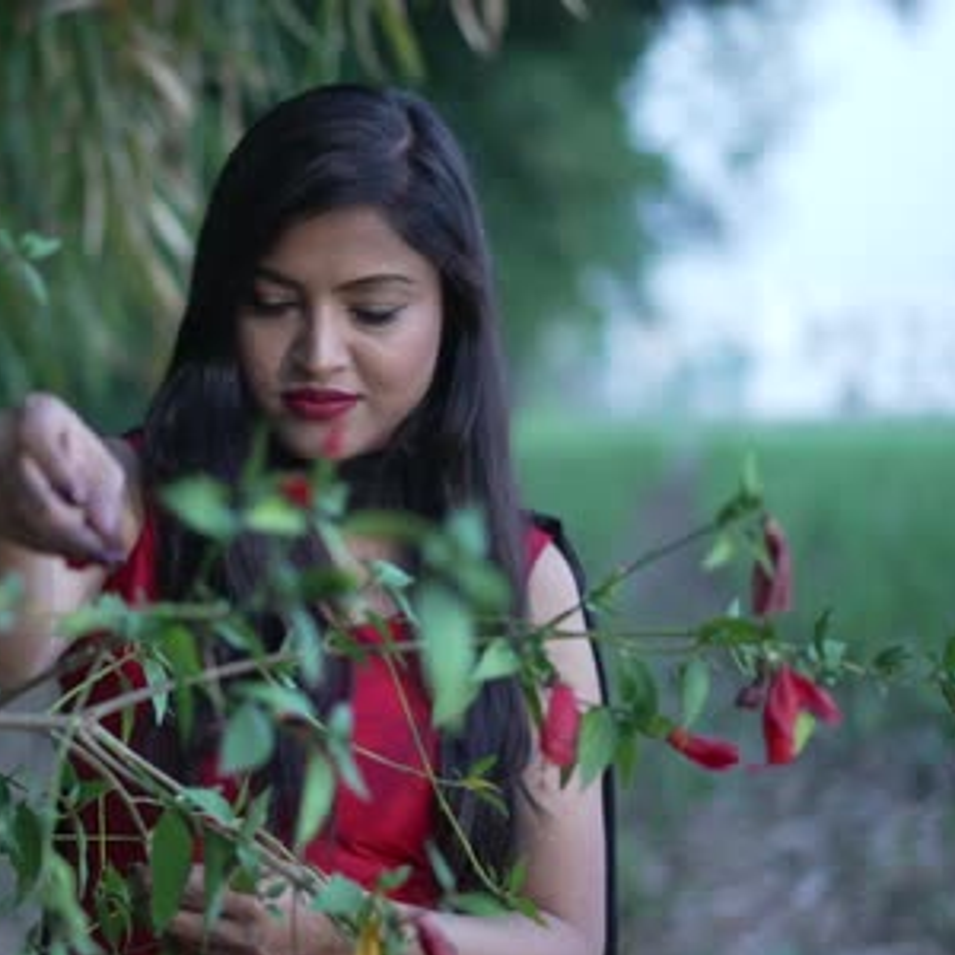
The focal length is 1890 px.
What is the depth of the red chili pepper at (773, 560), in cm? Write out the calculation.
Edges: (772, 515), (765, 618)
Physical size ≈ 5.4 cm
Size in pixels = √((772 - 765)² + (618 - 515)²) = 103 px
Distance = focal length · physical size / size in pixels = 1890 · 5.4 / 103 = 99.1 cm
